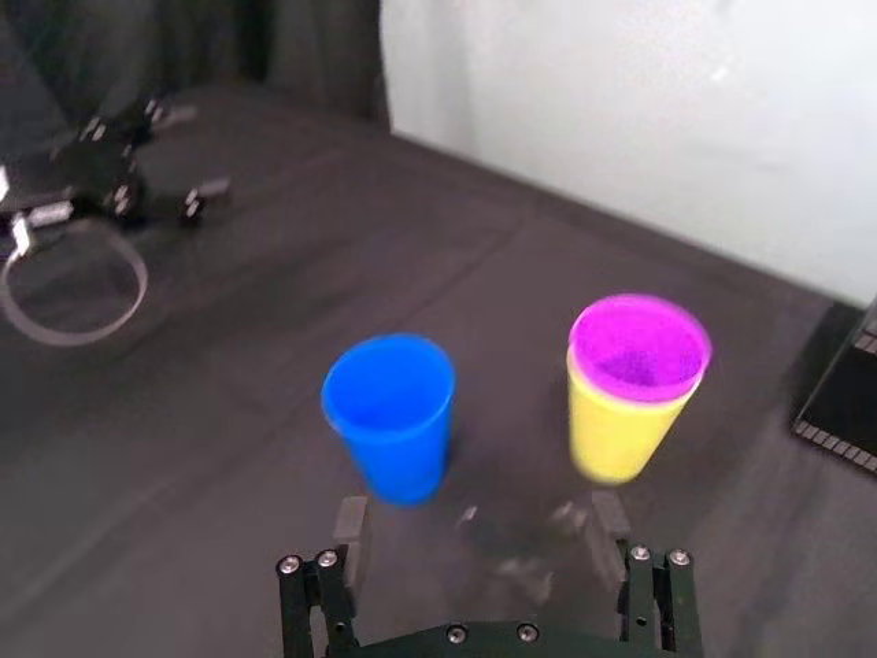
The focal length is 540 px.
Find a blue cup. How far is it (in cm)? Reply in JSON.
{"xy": [388, 391], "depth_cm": 30.9}
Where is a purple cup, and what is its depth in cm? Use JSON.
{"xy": [640, 348], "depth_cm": 29.5}
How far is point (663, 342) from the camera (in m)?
0.283
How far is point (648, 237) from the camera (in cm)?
46.8
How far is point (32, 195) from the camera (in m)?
0.341
